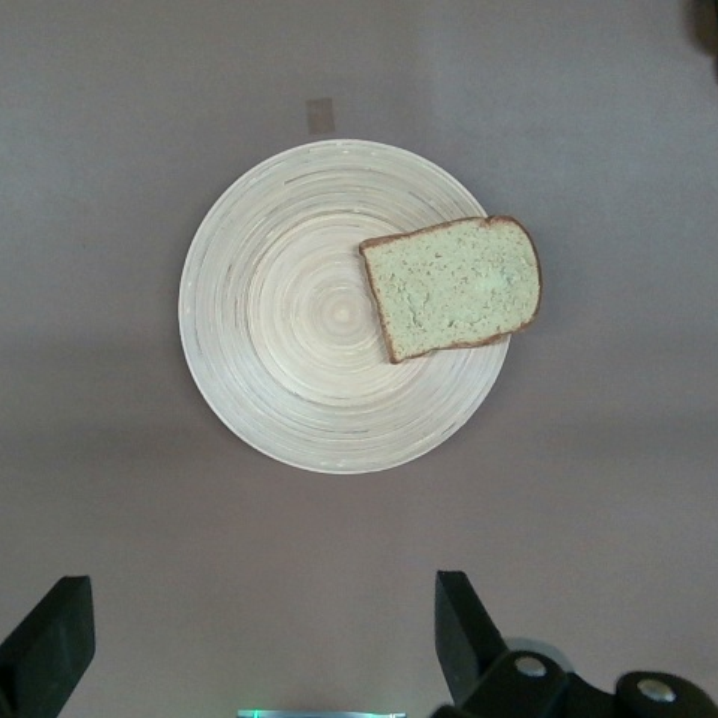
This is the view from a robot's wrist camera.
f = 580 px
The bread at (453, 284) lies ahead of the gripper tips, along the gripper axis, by 34.8 centimetres.
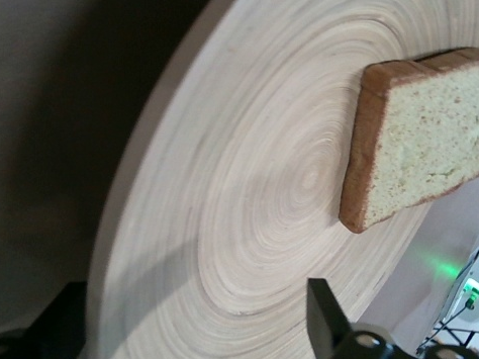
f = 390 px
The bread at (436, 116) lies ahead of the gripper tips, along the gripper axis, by 8.4 centimetres.
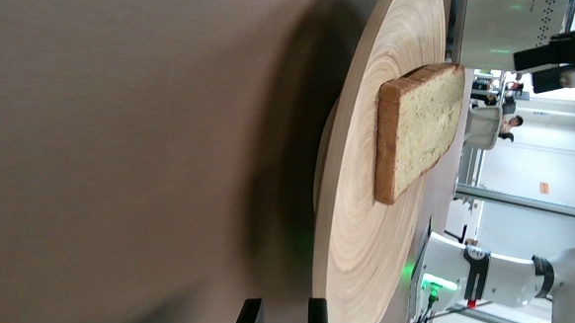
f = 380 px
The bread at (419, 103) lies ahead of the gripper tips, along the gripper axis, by 16.1 centimetres.
